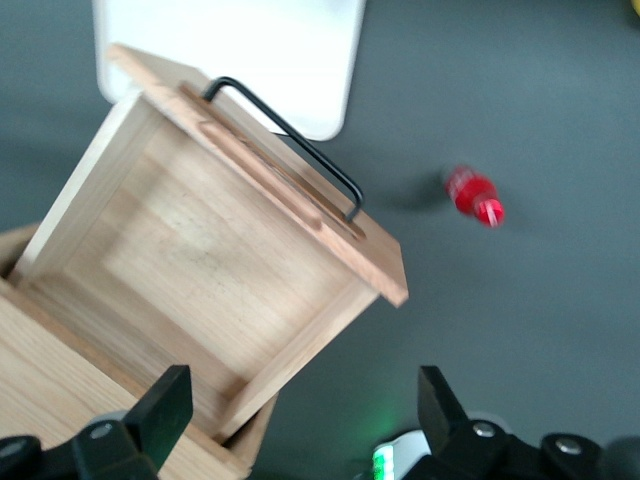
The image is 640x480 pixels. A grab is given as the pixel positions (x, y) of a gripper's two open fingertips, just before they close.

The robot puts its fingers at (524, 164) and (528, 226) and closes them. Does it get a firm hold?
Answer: No

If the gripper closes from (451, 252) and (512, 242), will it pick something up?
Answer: No

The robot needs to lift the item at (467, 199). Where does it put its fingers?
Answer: [[456, 226], [507, 175]]

